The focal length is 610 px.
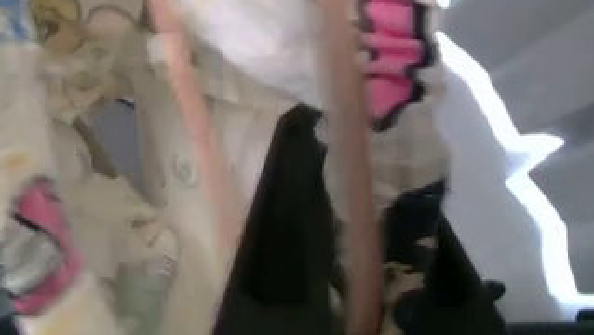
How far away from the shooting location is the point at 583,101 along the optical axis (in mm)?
1110

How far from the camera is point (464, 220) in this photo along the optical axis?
1213 millimetres

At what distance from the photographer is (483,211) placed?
121.6 centimetres

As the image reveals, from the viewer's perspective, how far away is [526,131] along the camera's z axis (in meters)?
1.228

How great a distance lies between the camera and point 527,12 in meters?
1.139

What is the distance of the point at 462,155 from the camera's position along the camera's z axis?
1231 millimetres

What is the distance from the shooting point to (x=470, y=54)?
1.259m

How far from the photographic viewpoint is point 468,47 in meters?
1.257
